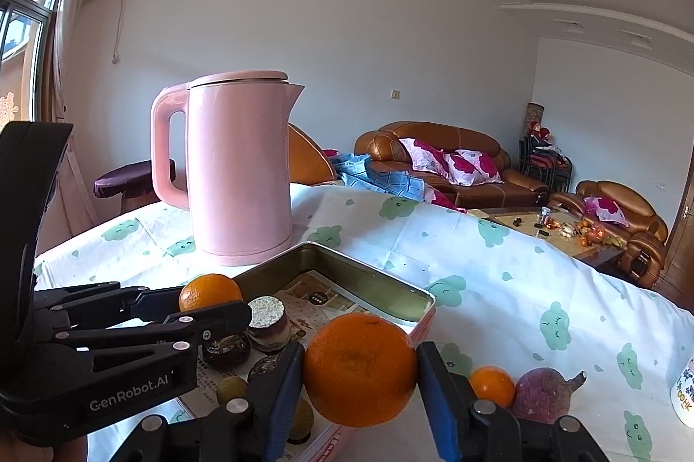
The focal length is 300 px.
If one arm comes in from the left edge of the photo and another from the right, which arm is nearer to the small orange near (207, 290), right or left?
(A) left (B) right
(A) left
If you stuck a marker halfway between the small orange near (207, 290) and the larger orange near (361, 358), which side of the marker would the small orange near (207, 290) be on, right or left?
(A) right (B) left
(B) left
